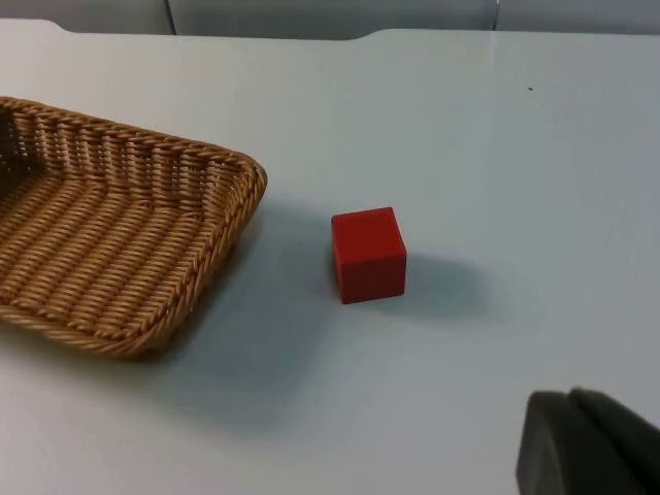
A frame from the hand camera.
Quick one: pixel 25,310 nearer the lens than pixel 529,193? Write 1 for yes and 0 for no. 1
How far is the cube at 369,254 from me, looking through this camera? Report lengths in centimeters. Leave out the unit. 46.0
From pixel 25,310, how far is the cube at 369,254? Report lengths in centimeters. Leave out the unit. 24.1
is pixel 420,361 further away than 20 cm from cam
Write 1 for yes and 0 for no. 1
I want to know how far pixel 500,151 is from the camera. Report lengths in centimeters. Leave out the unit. 61.1
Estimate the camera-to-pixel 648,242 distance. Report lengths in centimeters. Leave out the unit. 52.4
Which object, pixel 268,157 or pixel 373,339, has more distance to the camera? pixel 268,157
